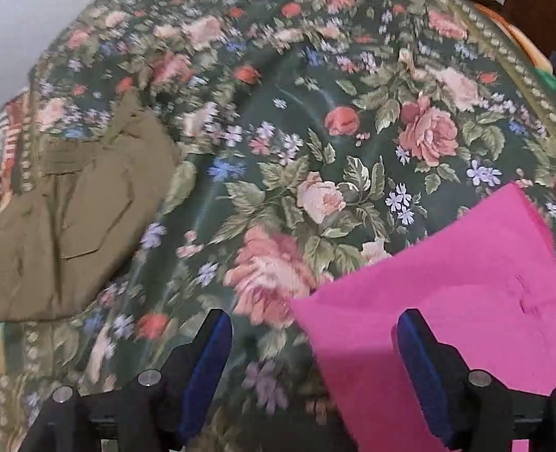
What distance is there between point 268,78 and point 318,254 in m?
0.153

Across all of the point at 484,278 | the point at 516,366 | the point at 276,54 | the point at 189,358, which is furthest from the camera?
the point at 276,54

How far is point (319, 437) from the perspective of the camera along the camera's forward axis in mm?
129

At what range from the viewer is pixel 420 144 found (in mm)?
223

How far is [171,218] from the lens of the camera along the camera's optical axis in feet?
0.664

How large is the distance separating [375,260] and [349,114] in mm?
116

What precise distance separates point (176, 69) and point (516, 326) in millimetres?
447

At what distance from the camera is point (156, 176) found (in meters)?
0.254

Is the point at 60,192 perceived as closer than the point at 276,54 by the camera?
No

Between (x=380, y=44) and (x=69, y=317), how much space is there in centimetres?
41.2

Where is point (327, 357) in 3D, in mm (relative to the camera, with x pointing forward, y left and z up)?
(142, -23, -63)

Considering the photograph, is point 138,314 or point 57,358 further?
point 57,358

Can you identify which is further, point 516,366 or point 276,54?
point 276,54

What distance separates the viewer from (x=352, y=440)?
0.409 ft

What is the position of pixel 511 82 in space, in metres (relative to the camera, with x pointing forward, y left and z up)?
(0.249, -0.245, 0.160)

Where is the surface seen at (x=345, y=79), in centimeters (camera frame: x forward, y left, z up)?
(24.4, -5.4, 12.4)

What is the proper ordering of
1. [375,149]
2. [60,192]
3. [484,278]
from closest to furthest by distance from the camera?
[484,278] < [375,149] < [60,192]

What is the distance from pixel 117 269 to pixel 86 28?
0.431m

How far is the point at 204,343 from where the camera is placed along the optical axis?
9.3 cm

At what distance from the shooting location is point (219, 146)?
22.4 centimetres

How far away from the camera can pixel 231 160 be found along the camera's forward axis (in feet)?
0.736

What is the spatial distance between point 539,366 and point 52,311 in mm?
393

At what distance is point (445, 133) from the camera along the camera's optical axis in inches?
8.85
